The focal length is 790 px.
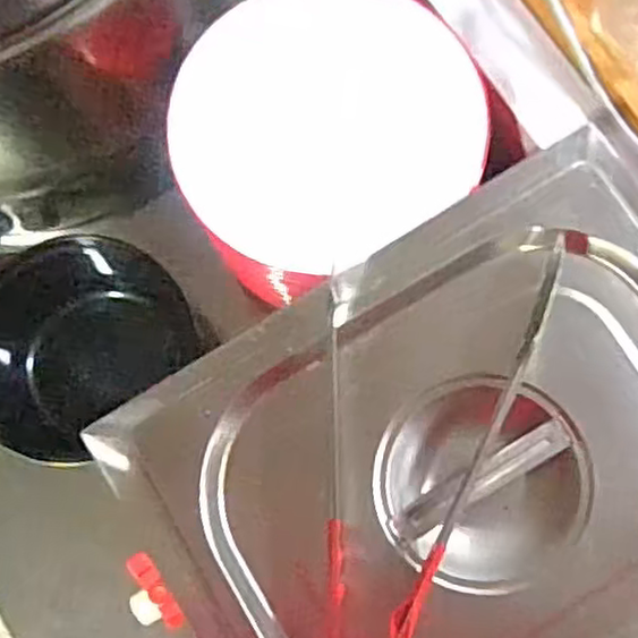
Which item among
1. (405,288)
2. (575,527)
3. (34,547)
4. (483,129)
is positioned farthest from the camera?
(34,547)

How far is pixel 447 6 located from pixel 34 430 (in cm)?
48.2

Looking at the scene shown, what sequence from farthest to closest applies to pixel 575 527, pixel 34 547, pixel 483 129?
pixel 34 547 > pixel 483 129 > pixel 575 527

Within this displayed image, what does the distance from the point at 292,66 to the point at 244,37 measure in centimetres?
3.9

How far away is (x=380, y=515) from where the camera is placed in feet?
1.43

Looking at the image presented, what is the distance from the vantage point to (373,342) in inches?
18.52

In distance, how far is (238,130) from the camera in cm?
58.2

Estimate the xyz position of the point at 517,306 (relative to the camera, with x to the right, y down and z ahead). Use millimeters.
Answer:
(117, -7, 459)

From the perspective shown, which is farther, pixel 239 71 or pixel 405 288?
pixel 239 71

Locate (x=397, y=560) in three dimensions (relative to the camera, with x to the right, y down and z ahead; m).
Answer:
(0.045, 0.138, 0.439)

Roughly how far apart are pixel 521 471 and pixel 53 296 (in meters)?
0.43

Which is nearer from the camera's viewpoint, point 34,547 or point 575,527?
point 575,527

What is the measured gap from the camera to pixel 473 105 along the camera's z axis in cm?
57.1

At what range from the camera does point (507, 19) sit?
62.3 cm

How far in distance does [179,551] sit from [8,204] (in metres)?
0.43

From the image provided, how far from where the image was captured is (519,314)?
45.8 cm

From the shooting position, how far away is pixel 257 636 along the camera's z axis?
1.353 feet

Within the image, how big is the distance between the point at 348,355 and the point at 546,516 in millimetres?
149

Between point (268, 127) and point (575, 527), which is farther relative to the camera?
point (268, 127)

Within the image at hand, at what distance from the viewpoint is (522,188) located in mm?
485

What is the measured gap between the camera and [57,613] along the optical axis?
657 mm

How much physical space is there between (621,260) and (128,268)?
0.42 m

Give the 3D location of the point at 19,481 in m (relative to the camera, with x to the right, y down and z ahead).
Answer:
(-0.251, 0.138, 0.684)
